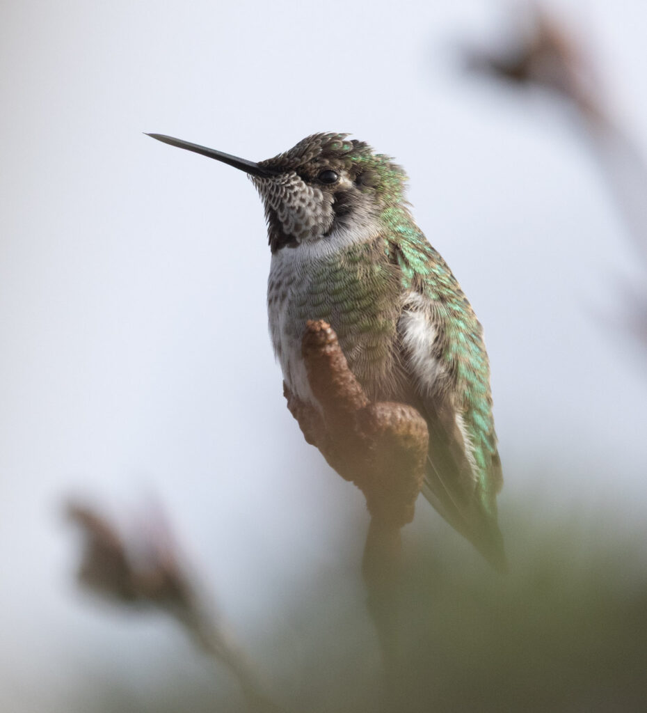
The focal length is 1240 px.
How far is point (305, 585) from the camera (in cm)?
10.5
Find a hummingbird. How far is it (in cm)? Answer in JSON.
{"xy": [380, 310], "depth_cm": 16.8}
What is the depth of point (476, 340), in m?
0.18
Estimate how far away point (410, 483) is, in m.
0.11
